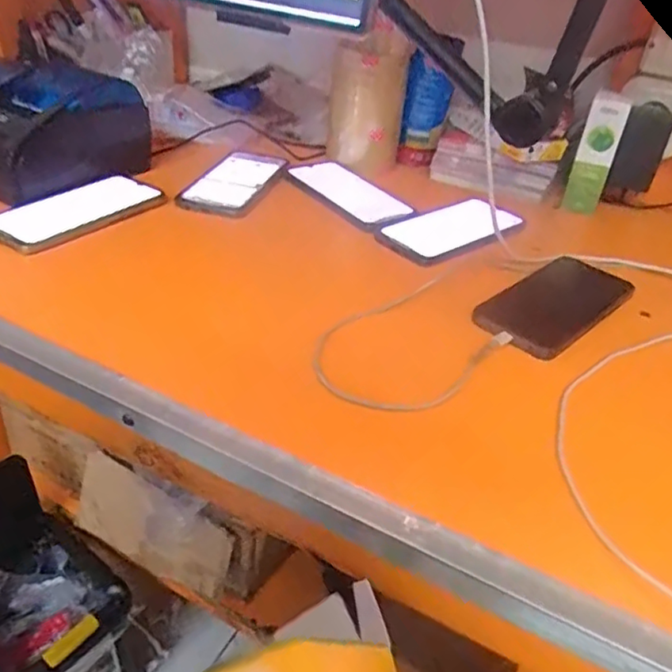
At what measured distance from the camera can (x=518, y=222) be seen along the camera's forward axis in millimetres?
686

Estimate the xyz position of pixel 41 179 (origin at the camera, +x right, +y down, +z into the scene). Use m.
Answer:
(-0.323, -0.172, 0.657)

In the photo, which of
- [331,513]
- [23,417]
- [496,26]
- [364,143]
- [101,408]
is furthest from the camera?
[23,417]

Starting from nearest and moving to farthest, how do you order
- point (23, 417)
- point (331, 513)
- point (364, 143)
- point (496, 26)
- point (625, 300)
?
point (331, 513)
point (625, 300)
point (496, 26)
point (364, 143)
point (23, 417)

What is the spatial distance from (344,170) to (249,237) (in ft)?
0.594

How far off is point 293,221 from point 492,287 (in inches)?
10.35

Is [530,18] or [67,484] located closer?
[530,18]

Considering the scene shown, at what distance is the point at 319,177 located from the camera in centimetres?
78.9

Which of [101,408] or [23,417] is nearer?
[101,408]

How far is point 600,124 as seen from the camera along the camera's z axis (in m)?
0.685

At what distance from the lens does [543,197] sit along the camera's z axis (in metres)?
0.764

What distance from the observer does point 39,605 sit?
0.913 metres

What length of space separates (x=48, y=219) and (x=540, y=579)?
1.908 feet

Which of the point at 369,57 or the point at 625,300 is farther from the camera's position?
the point at 369,57

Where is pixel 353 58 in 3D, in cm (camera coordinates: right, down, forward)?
(2.2, -33.6, 72.4)

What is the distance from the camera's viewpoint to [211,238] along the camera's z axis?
709mm

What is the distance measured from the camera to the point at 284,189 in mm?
692

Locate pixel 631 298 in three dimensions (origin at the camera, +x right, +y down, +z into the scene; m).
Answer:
(0.276, -0.035, 0.559)

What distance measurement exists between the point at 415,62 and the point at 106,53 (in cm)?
55.5

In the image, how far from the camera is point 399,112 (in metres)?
0.793

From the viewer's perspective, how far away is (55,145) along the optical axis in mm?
638

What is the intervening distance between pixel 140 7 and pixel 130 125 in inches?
17.27

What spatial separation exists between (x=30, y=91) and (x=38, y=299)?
0.317m
